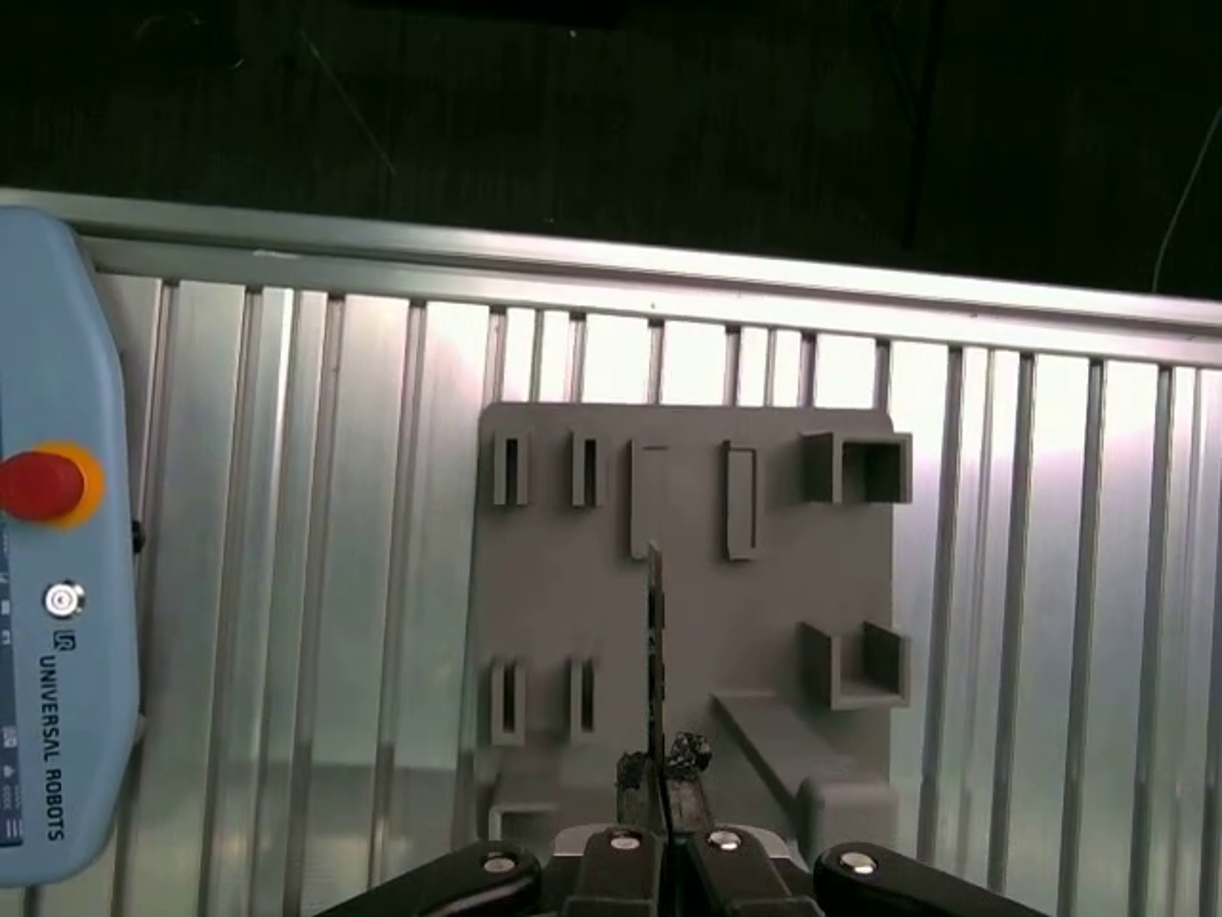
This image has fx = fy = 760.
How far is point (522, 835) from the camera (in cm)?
35.2
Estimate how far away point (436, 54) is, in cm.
113.2
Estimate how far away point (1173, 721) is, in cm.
39.5
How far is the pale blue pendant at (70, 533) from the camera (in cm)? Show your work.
True span ≈ 28.0 cm
Endpoints: (70, 232), (70, 875)
Span in the image = 875 − 232 = 643 px
Depth = focal length × true span / span in the image = 760 × 28.0 / 643 = 33.1 cm
